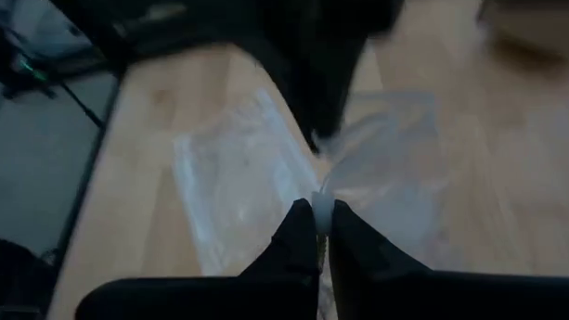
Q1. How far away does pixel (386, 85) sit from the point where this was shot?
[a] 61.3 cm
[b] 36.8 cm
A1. [b] 36.8 cm

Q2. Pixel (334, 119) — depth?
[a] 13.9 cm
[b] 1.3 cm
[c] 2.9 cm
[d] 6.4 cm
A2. [a] 13.9 cm

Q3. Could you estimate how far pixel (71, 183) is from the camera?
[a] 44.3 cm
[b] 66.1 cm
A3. [a] 44.3 cm

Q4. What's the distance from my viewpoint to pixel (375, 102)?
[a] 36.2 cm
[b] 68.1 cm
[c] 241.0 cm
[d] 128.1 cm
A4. [a] 36.2 cm

